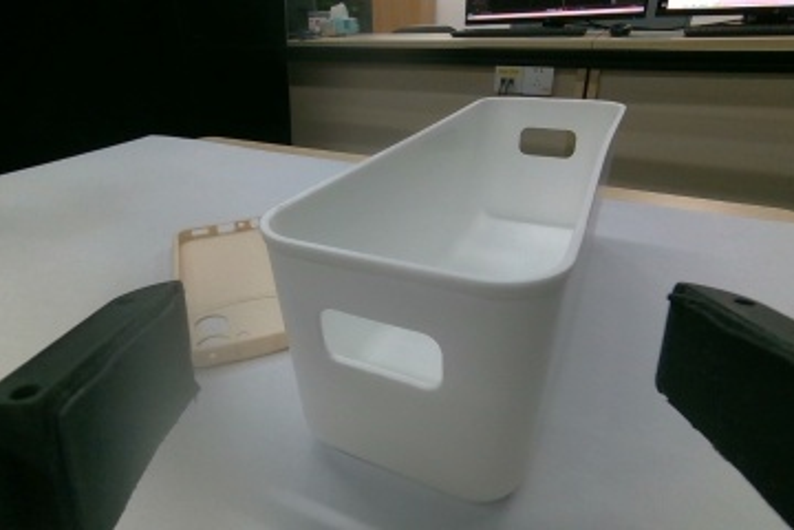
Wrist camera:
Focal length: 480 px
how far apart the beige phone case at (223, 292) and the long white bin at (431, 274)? Approx. 21.2 cm.
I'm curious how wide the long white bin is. Approx. 9.3 cm.
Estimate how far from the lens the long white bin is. Approx. 12.3 cm.
